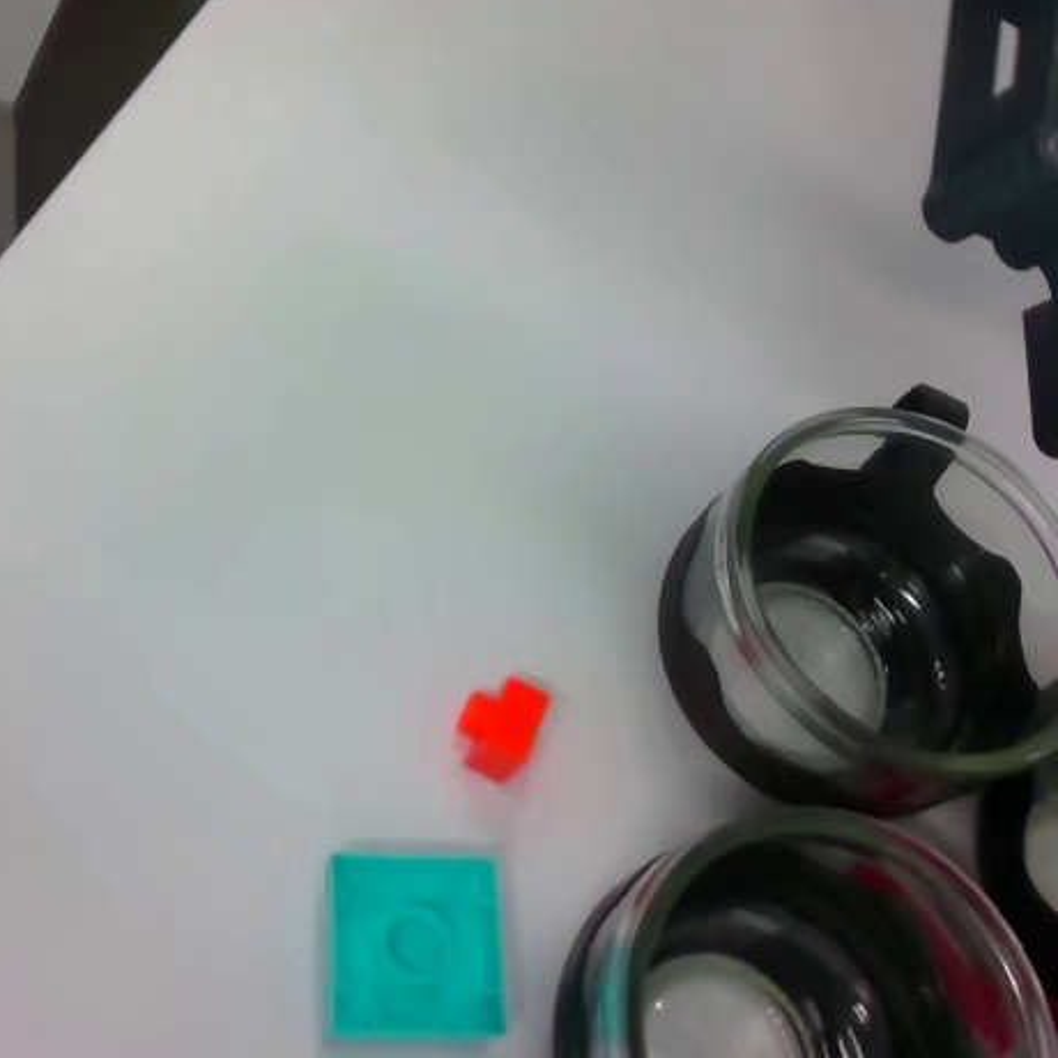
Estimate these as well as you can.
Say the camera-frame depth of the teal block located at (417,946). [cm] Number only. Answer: 25.8
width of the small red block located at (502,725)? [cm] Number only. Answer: 1.6
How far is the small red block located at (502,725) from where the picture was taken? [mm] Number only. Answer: 273
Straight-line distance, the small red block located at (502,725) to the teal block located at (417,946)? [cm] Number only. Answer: 4.5
